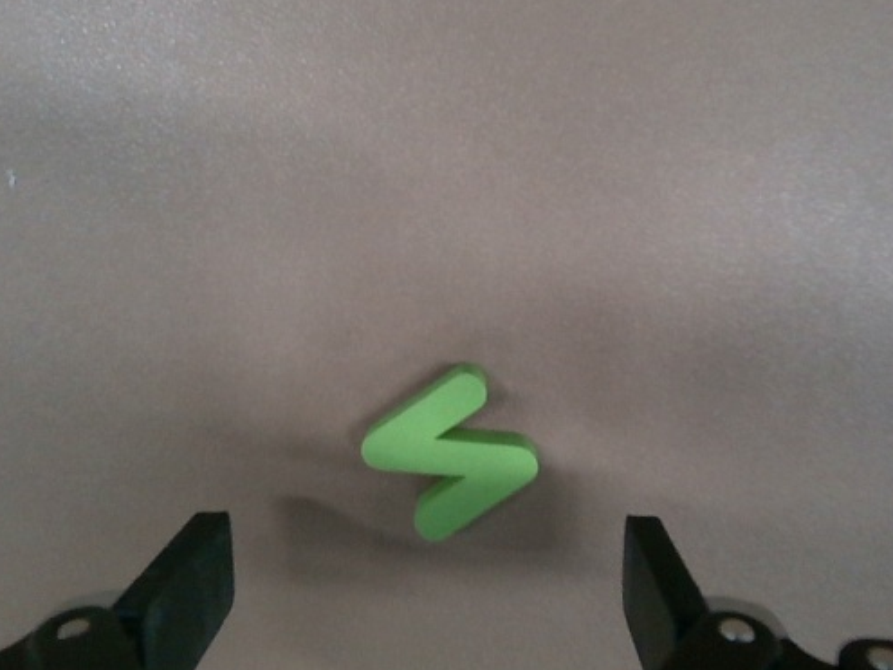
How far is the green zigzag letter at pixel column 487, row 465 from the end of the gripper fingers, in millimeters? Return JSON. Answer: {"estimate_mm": 29}
